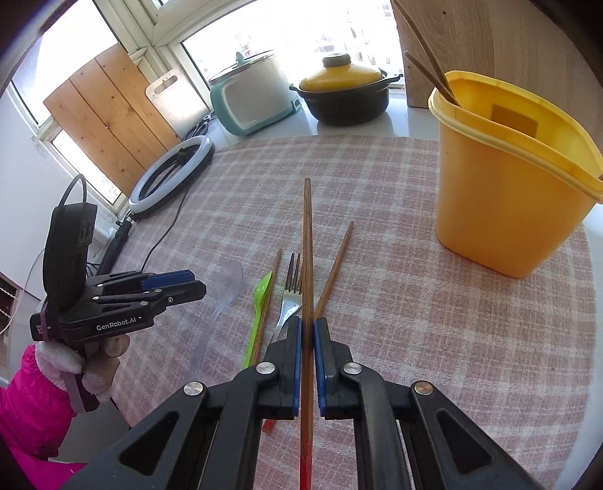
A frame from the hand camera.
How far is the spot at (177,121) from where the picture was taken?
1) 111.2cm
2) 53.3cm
2) 53.3cm
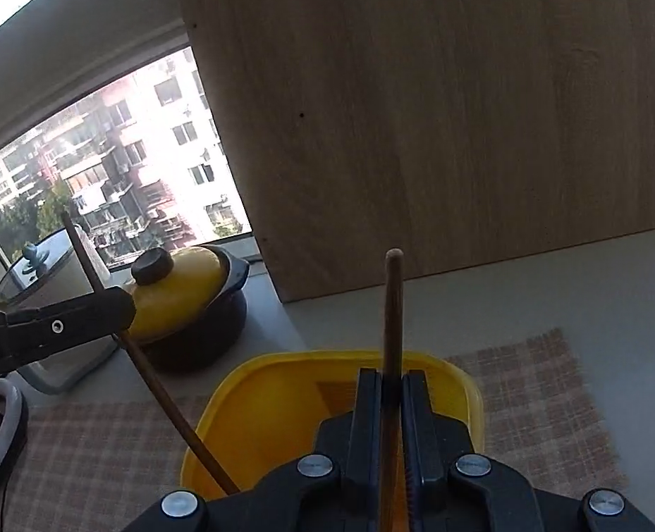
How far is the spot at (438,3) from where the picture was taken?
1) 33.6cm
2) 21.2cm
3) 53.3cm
1) 33.6cm
